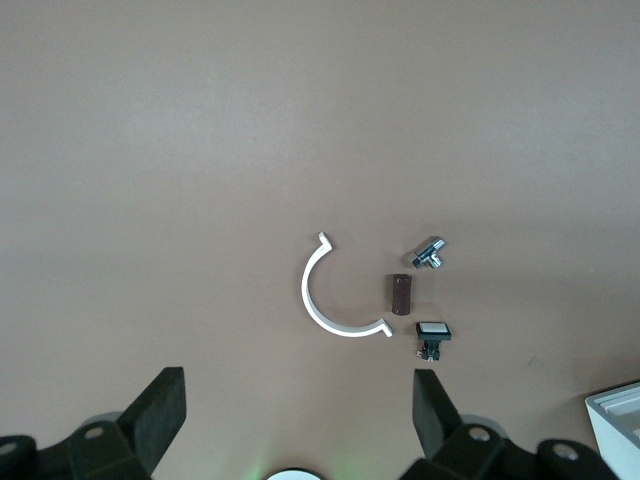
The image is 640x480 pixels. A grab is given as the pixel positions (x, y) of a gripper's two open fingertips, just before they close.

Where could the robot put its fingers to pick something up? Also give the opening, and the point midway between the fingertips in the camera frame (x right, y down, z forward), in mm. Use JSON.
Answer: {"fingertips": [[405, 338], [458, 335]], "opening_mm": 88, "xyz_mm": [179, 153, 636]}

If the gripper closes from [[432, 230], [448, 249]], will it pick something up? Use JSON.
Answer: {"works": true}

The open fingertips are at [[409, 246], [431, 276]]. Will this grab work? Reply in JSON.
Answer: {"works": true}

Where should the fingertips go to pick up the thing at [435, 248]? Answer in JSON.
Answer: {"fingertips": [[418, 241], [440, 269]]}

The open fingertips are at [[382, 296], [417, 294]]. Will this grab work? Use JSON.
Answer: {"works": true}

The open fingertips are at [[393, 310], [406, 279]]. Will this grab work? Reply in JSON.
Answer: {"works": false, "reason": "finger_hits_object"}

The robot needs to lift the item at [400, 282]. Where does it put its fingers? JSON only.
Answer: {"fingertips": [[386, 293], [414, 293]]}

